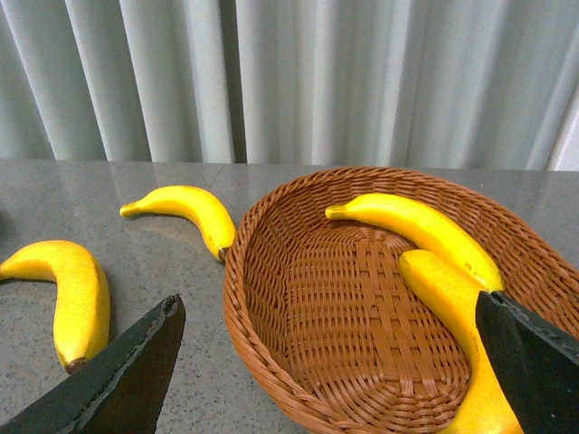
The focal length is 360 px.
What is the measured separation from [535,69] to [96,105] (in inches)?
28.30

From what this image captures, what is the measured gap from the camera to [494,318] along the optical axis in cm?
9.2

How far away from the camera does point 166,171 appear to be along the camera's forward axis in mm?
607

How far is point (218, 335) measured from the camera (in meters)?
0.29

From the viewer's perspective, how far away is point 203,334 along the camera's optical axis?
0.29m

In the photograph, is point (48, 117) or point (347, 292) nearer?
point (347, 292)

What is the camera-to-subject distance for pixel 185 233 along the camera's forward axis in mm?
431

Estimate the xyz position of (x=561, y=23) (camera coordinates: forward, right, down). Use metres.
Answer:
(0.532, 0.403, -0.294)

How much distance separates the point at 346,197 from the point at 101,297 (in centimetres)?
27.3

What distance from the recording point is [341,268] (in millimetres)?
356

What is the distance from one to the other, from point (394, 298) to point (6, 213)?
1.662ft

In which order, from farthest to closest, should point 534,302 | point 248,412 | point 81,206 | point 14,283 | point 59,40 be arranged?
point 59,40
point 81,206
point 14,283
point 534,302
point 248,412

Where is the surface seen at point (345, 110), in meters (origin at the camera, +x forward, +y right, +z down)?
(0.617, 0.094, -0.190)

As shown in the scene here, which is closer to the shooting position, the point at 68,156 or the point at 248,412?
the point at 248,412

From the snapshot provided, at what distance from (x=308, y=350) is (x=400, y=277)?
125 mm

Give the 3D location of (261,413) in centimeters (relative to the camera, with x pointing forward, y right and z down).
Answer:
(23.7, -1.9, 12.7)

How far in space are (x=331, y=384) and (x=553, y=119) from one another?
60.9cm

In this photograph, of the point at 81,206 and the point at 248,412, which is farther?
the point at 81,206

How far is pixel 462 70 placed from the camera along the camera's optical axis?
0.57 m

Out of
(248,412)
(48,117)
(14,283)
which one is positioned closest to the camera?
(248,412)

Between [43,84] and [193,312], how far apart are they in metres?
0.52

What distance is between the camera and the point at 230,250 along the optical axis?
0.29 metres

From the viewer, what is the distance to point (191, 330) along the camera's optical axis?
0.983 ft
